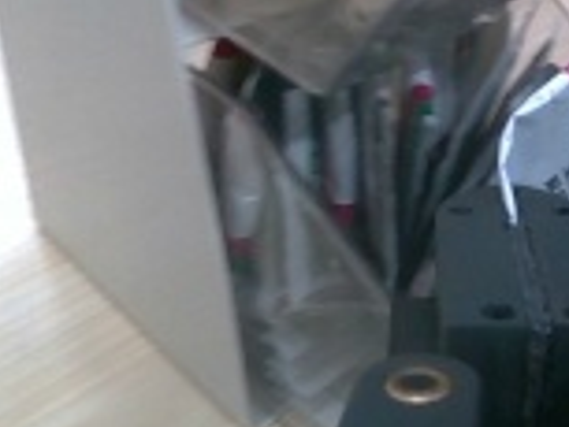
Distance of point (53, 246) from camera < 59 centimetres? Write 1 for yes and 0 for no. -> 1
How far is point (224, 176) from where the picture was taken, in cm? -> Maybe 21.7 centimetres.
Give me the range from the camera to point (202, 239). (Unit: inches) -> Around 8.8 inches.
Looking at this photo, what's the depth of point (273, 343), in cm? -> 24.4 centimetres from the camera.
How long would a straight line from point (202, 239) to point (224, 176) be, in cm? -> Approximately 1.9 centimetres.
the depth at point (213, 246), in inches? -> Depth: 8.7 inches.
